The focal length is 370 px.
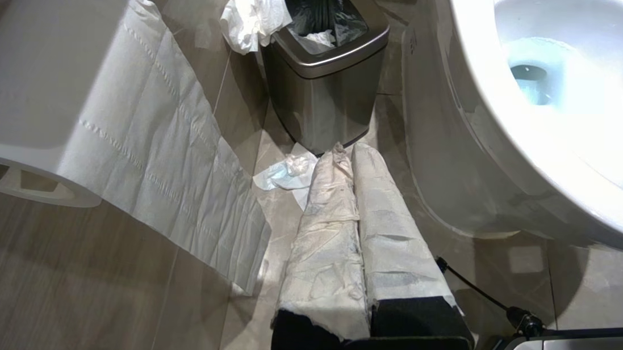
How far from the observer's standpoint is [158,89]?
0.203 m

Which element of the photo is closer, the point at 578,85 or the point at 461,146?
the point at 461,146

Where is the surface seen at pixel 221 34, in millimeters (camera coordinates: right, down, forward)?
(-135, -213, 568)

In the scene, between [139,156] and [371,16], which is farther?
[371,16]

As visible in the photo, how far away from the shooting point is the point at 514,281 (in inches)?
27.64

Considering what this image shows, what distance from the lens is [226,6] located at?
56.2 centimetres

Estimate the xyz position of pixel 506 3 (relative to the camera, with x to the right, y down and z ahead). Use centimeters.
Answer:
(28.5, -25.1, 53.6)

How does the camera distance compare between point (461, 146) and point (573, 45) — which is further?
point (573, 45)

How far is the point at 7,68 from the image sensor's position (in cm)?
15.1

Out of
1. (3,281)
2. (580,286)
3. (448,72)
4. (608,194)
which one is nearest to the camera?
(3,281)

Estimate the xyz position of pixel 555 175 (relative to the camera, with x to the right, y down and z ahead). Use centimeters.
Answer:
(22.6, 0.1, 33.8)

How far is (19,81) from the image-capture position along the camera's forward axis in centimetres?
15.1

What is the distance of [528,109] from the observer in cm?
37.3

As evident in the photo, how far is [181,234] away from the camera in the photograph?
26.2cm

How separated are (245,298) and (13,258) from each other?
52.0 centimetres

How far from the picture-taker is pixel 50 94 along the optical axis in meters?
0.154

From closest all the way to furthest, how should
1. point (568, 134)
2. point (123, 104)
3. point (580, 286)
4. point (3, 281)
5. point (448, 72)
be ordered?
point (123, 104) → point (3, 281) → point (448, 72) → point (568, 134) → point (580, 286)

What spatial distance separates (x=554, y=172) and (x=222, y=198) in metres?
0.305

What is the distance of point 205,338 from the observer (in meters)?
0.606

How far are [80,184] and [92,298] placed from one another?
8.31 inches

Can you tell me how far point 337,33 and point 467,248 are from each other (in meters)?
0.496

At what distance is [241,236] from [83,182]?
262 mm

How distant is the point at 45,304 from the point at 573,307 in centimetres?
80.9
